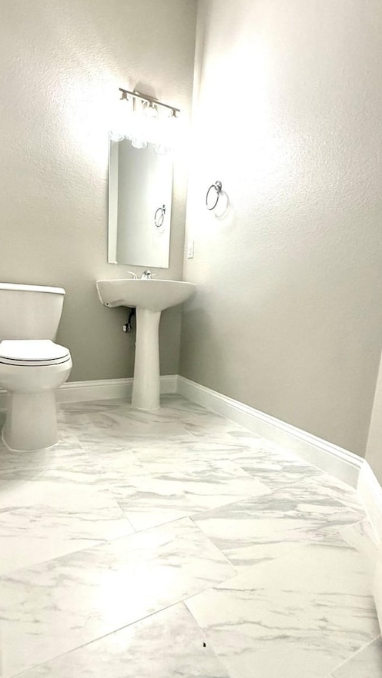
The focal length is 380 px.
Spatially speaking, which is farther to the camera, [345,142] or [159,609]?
[345,142]

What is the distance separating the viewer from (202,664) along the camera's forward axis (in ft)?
2.37

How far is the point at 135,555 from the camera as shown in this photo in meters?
1.02

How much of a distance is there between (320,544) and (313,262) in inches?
43.6

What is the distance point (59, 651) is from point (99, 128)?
242 cm

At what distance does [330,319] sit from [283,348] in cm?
30

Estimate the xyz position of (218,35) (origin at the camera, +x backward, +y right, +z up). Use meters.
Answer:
(-2.31, 0.16, 1.76)

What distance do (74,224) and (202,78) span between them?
48.2 inches

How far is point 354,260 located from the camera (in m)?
1.50

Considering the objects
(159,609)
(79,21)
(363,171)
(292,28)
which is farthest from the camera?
(79,21)

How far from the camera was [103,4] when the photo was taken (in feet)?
7.22

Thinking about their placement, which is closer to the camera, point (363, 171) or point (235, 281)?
point (363, 171)

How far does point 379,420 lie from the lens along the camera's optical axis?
1.30 m

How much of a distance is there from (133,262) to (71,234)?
41 cm

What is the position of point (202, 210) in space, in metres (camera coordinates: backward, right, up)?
(-2.47, 0.07, 0.81)

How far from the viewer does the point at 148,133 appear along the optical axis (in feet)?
8.06

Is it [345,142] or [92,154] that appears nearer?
[345,142]

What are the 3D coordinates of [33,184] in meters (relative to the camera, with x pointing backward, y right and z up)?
(-2.11, -0.85, 0.83)

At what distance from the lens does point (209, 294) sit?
239cm

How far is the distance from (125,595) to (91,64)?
2535 mm

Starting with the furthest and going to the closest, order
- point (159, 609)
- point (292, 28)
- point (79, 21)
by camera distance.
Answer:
point (79, 21) > point (292, 28) > point (159, 609)

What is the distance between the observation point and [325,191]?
1.62 m

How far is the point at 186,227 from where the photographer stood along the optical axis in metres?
2.63
